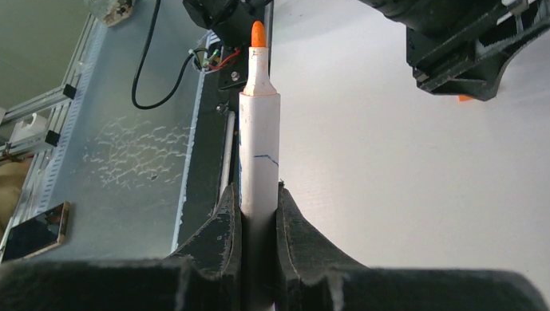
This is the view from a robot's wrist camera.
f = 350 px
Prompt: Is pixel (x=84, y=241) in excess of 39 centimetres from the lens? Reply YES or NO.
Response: YES

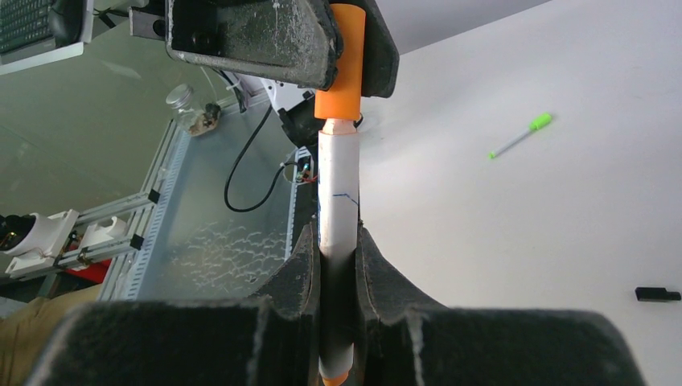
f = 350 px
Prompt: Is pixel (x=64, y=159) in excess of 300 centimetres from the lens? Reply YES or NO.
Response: NO

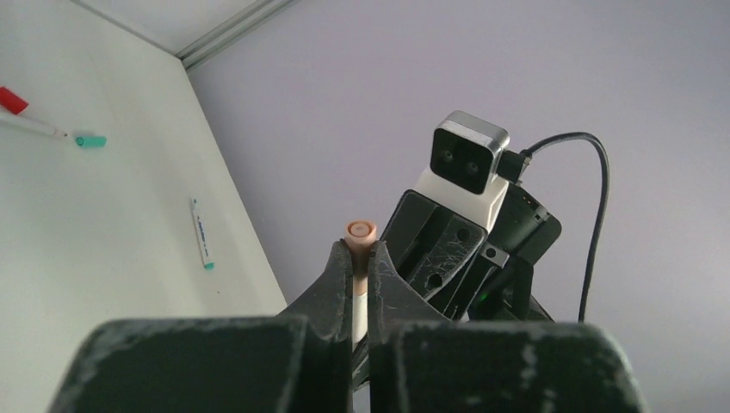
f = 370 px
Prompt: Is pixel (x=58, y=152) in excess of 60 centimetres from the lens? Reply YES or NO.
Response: NO

